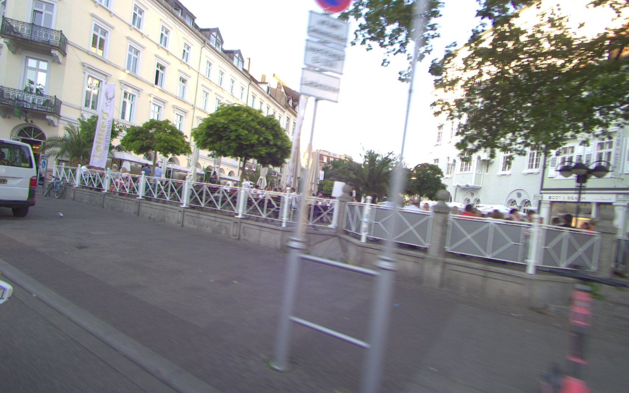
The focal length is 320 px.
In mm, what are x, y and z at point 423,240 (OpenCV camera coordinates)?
(2174, 687, 6548)

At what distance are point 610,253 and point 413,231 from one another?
133 inches

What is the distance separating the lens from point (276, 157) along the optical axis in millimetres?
10360

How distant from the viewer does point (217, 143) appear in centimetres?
990

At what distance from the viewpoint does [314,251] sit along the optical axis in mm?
8110

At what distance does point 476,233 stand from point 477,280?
82 centimetres

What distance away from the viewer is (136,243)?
7.10m

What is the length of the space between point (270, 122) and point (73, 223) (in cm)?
607

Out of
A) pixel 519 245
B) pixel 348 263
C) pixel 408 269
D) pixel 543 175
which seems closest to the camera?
pixel 519 245

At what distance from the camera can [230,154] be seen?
9.77 meters

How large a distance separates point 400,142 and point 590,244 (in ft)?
18.4

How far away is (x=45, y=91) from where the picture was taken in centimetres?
2037

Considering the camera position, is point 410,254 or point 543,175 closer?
point 410,254

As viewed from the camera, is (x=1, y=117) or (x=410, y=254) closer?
(x=410, y=254)

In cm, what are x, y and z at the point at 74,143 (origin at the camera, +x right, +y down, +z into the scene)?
(-1438, -356, 1922)

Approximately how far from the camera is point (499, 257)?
5.85 metres

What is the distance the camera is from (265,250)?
7.95m

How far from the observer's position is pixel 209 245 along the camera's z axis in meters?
7.86

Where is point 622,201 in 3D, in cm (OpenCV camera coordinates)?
(1787, -23, 1883)

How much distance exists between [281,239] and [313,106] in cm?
574

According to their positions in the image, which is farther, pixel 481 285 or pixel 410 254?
pixel 410 254

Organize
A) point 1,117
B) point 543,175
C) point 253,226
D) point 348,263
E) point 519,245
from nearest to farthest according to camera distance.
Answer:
point 519,245 < point 348,263 < point 253,226 < point 1,117 < point 543,175

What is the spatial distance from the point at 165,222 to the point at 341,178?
7040 mm
